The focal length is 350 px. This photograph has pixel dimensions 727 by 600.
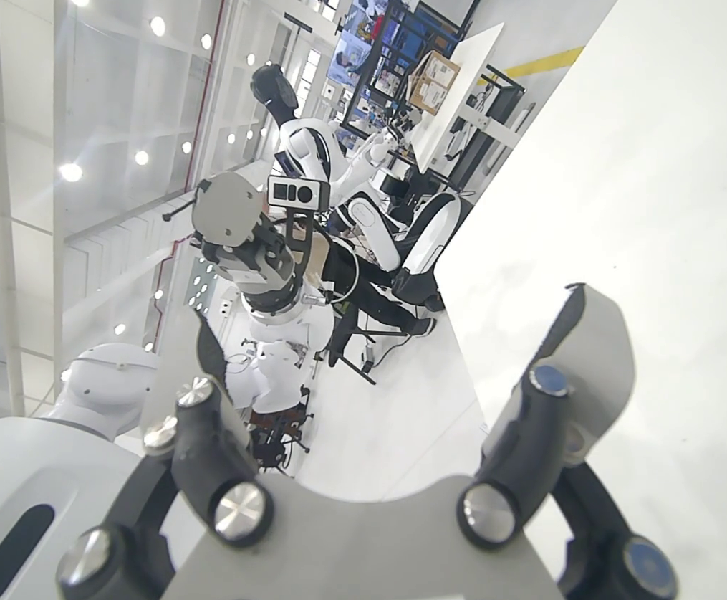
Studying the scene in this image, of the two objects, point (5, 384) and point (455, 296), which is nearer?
point (455, 296)

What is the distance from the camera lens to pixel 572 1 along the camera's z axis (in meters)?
1.889

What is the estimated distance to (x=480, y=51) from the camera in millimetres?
1262

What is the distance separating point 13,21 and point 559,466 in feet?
14.429

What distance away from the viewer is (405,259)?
2.060 meters

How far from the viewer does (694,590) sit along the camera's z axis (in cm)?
16.0

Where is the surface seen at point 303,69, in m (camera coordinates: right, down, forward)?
(-0.894, -3.596, 4.928)

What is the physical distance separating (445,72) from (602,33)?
4.205 feet

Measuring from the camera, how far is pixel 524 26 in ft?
8.063

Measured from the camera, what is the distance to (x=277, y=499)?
63 millimetres

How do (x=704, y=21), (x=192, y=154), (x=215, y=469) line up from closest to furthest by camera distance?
(x=215, y=469) < (x=704, y=21) < (x=192, y=154)

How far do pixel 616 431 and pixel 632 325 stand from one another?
3.16 inches

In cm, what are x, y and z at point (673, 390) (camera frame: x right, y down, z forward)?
(20.0, 5.7, 20.0)

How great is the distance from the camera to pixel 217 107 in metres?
4.846

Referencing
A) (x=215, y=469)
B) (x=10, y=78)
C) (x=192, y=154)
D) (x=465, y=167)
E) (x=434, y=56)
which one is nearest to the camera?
(x=215, y=469)

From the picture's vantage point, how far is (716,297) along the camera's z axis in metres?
0.196

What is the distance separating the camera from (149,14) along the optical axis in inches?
139.97

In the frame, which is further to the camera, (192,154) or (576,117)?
(192,154)

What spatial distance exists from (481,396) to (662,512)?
0.628 feet

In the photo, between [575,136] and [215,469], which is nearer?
[215,469]

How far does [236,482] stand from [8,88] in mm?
4434

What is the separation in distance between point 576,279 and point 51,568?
52.8 centimetres

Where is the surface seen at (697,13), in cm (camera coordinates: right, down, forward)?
(31.9, -27.4, 28.1)
